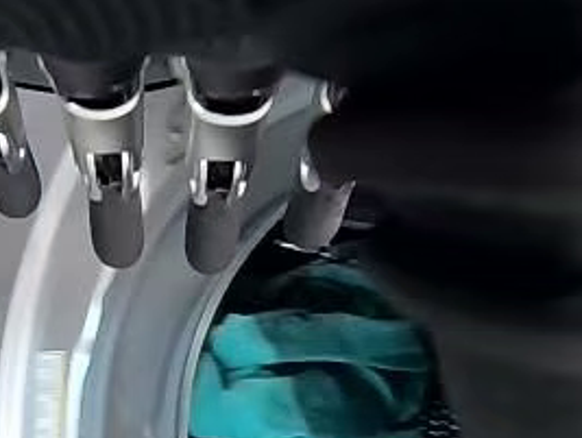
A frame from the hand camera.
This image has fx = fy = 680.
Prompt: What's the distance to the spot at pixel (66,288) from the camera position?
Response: 0.386 metres

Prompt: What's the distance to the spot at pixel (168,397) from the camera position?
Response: 0.379 metres

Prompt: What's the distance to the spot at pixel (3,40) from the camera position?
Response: 0.083 metres

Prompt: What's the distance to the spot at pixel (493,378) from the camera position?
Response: 0.067 metres

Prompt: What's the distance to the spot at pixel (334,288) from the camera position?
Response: 0.456 metres

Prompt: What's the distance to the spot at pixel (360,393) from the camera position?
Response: 0.426 metres

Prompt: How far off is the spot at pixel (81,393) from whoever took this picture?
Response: 0.364 metres

